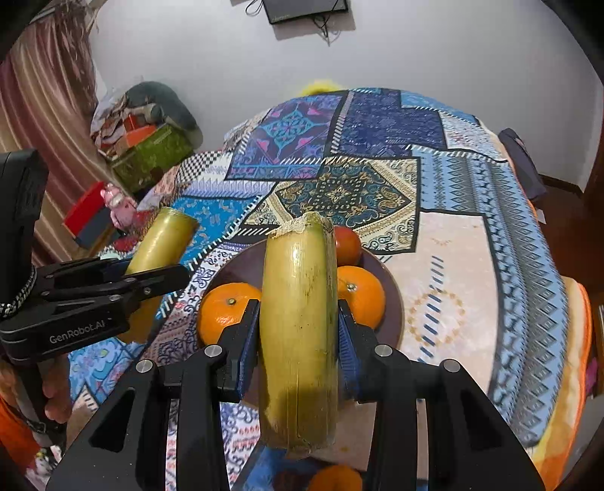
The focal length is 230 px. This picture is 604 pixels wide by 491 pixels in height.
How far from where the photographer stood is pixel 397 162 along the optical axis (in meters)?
0.329

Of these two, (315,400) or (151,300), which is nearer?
(315,400)

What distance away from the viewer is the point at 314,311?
0.300 feet

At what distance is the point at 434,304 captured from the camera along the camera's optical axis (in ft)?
0.592

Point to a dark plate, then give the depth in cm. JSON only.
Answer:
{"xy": [392, 302], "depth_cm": 19.7}

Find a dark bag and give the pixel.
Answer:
[520,166]

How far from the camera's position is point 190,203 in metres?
0.459

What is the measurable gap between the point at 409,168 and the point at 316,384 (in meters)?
0.338

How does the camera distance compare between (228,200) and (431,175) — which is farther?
(228,200)

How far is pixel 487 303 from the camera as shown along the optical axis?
15.0cm

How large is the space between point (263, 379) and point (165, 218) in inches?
5.25

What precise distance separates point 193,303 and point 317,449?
0.713 ft

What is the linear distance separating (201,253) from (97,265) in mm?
165

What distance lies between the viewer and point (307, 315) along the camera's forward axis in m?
0.090

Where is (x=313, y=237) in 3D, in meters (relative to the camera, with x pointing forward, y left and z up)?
(0.103, -0.008, 0.006)

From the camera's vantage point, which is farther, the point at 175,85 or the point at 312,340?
the point at 175,85

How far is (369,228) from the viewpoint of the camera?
27.9 centimetres

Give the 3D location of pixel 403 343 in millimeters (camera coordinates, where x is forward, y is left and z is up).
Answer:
(175, -94, -81)

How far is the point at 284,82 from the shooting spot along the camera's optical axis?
1.063 metres
